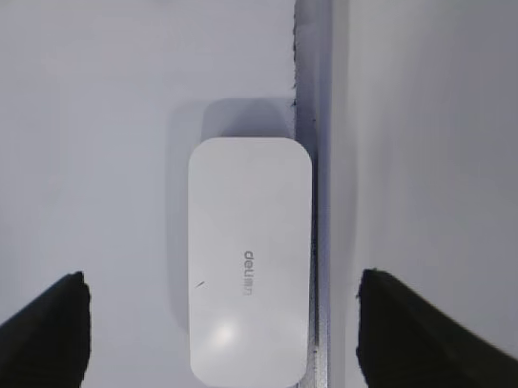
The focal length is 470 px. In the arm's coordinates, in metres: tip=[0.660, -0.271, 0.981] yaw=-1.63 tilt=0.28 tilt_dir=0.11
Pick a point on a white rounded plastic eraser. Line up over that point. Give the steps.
White rounded plastic eraser: pixel (248, 182)
Spot straight below the gripper: (228, 213)
Error right in the image ≈ 0.010 m
Error up in the image ≈ 0.017 m
Image right, in the arm's axes = (cos(yaw), sin(yaw)) = (cos(-1.63), sin(-1.63)) = (-0.059, -0.998)
Image up, in the arm's axes = (-sin(yaw), cos(yaw)) = (0.998, -0.059)
Move = error right × image right + error up × image up = 0.010 × (-0.059, -0.998) + 0.017 × (0.998, -0.059) = (0.016, -0.011) m
New position = tip + move = (0.660, -0.271) + (0.016, -0.011) = (0.676, -0.282) m
Distance to move = √(0.016² + (-0.011)²) = 0.019 m
Lined up to begin with (within 0.02 m)? 0.019 < 0.02, so yes
